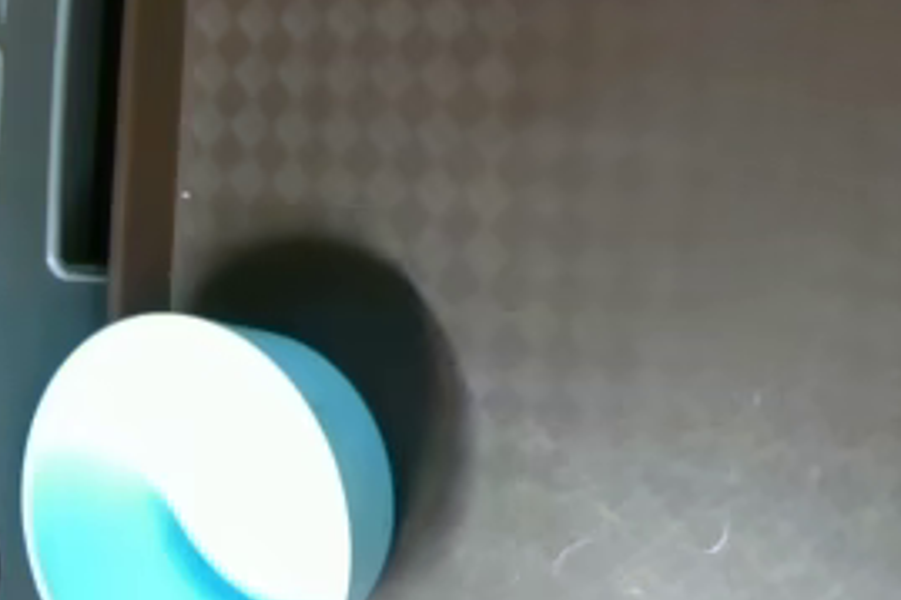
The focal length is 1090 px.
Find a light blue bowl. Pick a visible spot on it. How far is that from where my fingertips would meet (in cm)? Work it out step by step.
Where the fingertips would meet: pixel (502, 559), depth ≈ 9.5 cm
Light blue bowl: pixel (205, 460), depth ≈ 36.4 cm
Ahead = object depth - fingertip depth = 36.4 - 9.5 = 26.9 cm
Right of the fingertips ≈ -10.0 cm
Down from the fingertips ≈ 6.6 cm
Total distance = √(ahead² + right² + down²) = √(26.9² + (-10.0)² + 6.6²) = 29.4 cm
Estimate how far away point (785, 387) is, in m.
0.288
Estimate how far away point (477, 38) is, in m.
0.328
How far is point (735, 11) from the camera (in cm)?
29.6
